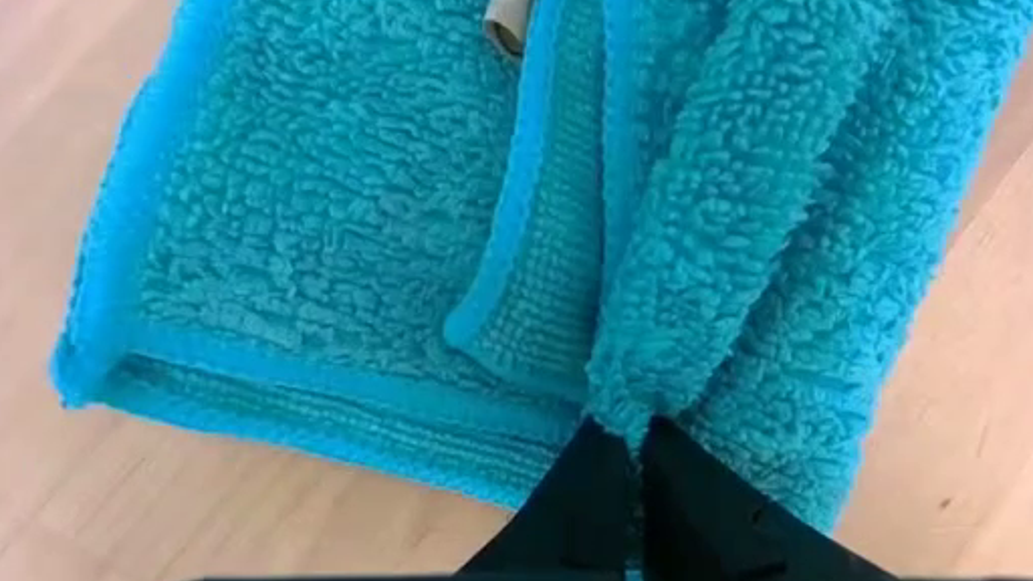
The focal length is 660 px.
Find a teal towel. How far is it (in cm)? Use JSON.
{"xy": [440, 247], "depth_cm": 8.8}
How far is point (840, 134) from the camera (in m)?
0.09
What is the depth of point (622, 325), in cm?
8.9
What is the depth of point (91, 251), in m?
0.08
